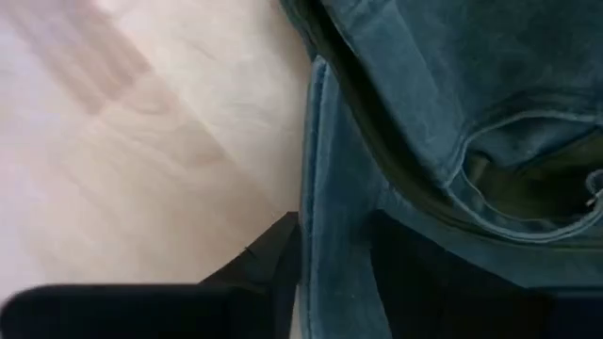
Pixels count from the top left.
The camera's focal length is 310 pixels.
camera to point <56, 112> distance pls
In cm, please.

10.0 centimetres.

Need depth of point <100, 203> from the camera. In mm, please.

104 millimetres.

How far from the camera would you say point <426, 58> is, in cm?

10.8 centimetres.

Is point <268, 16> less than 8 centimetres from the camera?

No.

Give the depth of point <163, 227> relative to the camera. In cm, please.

10.7 centimetres.

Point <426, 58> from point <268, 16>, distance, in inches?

2.3 inches.

